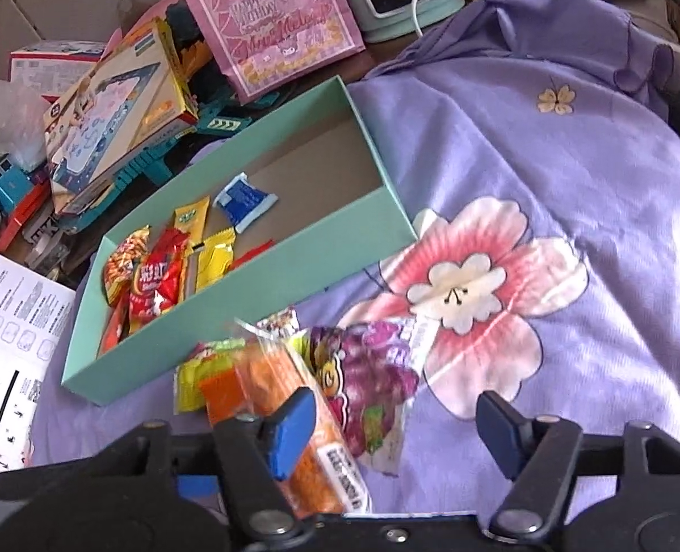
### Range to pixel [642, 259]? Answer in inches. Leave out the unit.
8.2

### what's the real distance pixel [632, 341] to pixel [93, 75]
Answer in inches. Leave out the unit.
33.9

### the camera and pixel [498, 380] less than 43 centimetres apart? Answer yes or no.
yes

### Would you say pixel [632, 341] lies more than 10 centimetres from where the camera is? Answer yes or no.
yes

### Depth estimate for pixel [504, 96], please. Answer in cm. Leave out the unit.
36.9

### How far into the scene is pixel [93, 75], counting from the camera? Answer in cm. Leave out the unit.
61.8

